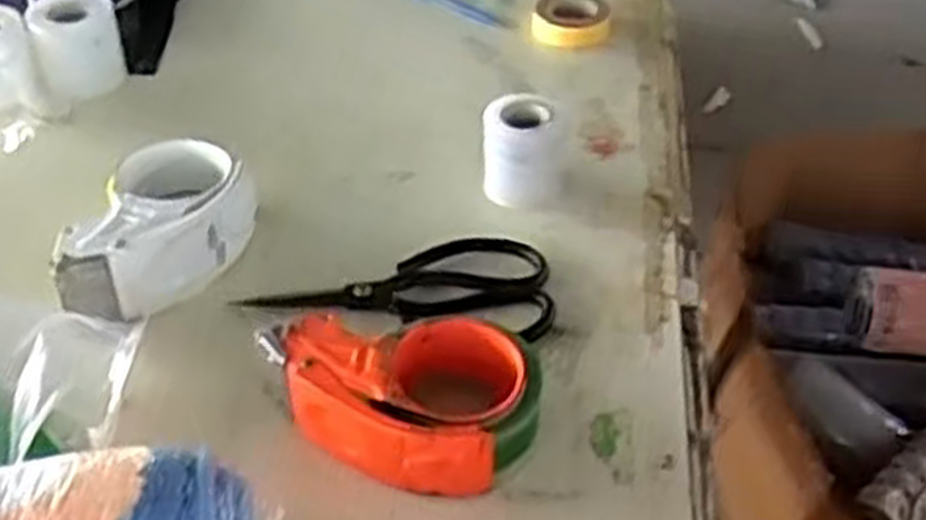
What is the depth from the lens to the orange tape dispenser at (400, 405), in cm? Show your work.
Edge pixels: (268, 358), (540, 366)
Physical size across the line of sight ≈ 16.0 cm
Size in pixels = √((540 − 268)² + (366 − 358)²) = 272 px
Focal length ≈ 1150 px
Distance from the camera = focal length × physical size / size in pixels = 1150 × 16.0 / 272 = 67.6 cm
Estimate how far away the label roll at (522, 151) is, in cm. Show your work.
Edge pixels: (522, 93), (522, 209)
Physical size across the line of sight ≈ 8.7 cm
Size in pixels = 209 − 93 = 116 px
Distance from the camera = focal length × physical size / size in pixels = 1150 × 8.7 / 116 = 86.2 cm
